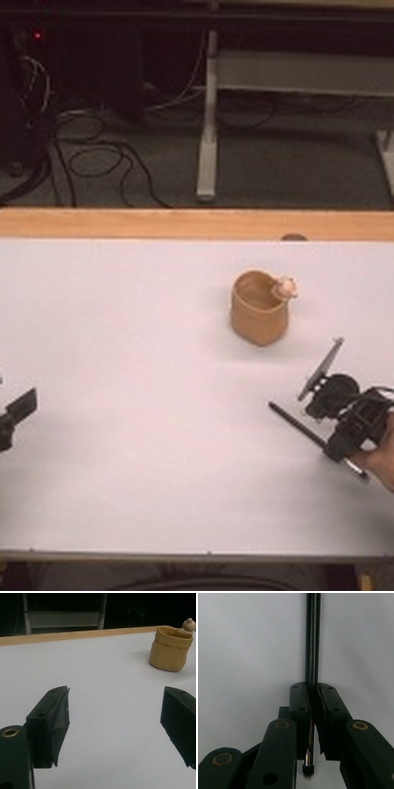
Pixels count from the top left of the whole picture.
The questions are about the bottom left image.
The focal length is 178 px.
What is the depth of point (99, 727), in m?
0.247
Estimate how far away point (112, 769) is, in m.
0.203
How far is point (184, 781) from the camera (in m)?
0.202
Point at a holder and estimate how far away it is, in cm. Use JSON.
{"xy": [170, 650], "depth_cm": 36.6}
